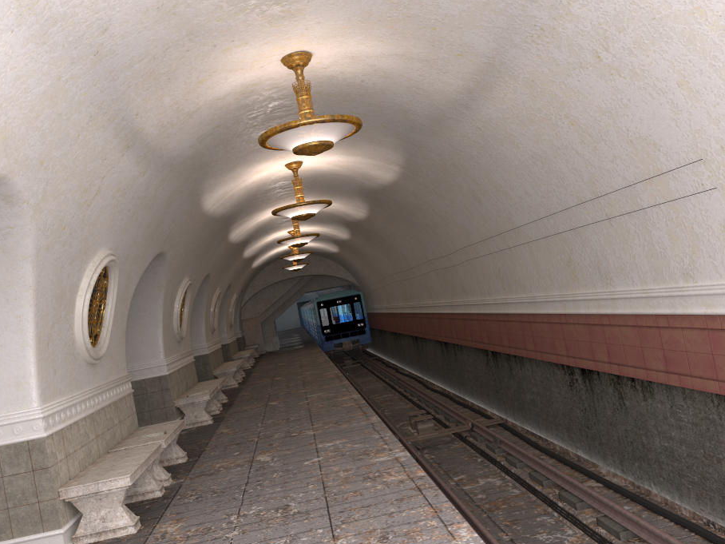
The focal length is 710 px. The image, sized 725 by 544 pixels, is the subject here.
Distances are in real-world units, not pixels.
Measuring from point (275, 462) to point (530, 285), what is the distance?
4.36 m

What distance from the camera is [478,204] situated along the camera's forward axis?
10.3 metres

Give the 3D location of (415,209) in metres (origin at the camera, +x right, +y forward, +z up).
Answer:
(0.99, 13.30, 1.17)

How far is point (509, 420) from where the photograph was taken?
1256 centimetres

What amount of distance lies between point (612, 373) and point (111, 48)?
602 centimetres

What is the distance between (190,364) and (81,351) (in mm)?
7469

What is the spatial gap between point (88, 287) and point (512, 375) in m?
7.34

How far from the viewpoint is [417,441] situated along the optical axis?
13.0 metres

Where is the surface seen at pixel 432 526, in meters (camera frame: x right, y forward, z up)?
(0.48, 4.84, -1.74)

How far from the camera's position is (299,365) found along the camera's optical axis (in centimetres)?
2115

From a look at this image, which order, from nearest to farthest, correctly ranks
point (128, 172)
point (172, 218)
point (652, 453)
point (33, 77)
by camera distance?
point (33, 77), point (128, 172), point (652, 453), point (172, 218)

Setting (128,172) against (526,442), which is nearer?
(128,172)

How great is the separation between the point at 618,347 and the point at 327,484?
3.45 m

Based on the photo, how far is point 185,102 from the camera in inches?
264

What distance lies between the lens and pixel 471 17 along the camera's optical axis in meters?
5.77

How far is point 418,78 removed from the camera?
738 cm

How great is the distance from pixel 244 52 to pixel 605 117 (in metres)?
3.17

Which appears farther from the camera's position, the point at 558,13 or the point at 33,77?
the point at 558,13

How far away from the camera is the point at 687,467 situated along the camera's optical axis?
22.4 feet

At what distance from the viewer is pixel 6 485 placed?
5.86 metres

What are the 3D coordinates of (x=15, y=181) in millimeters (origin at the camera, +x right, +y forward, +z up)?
(-2395, 4877, 622)

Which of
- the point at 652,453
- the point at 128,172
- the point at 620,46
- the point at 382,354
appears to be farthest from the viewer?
the point at 382,354
